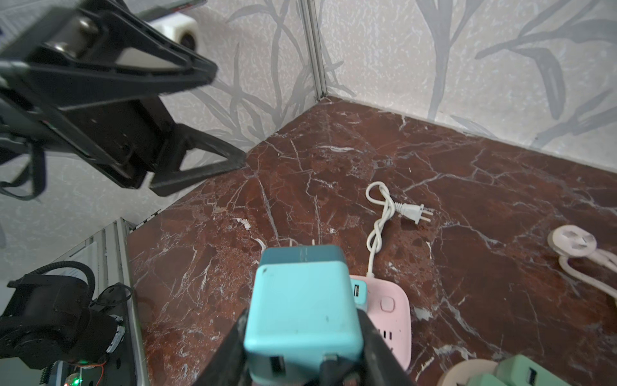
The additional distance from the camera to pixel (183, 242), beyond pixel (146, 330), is 10.8 cm.
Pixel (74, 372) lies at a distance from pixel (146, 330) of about 11.2 cm.
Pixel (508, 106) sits 42.5 cm from the camera.
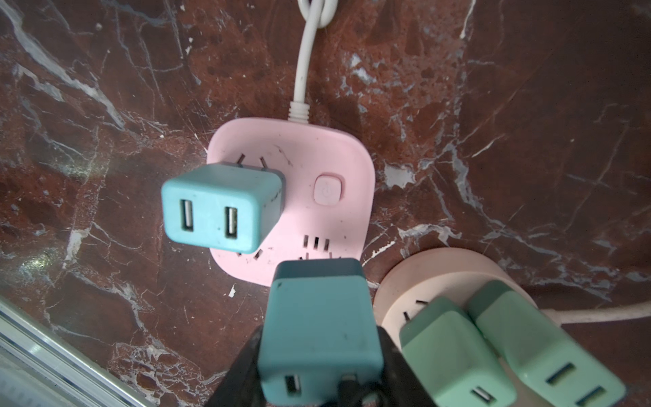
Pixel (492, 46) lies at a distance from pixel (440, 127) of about 4.5 cm.
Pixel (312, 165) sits 12.6 cm from the camera.
